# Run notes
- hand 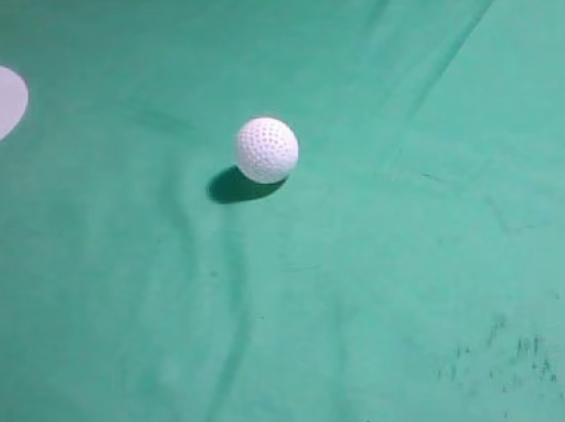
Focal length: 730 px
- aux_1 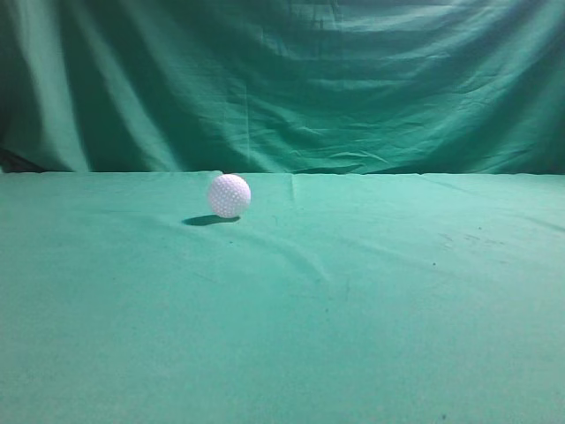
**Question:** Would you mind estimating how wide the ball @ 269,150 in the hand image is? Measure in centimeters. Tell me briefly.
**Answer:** Around 3.8 centimetres, I'd say.

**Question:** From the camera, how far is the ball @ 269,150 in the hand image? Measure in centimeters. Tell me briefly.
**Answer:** That's 43.7 centimetres.

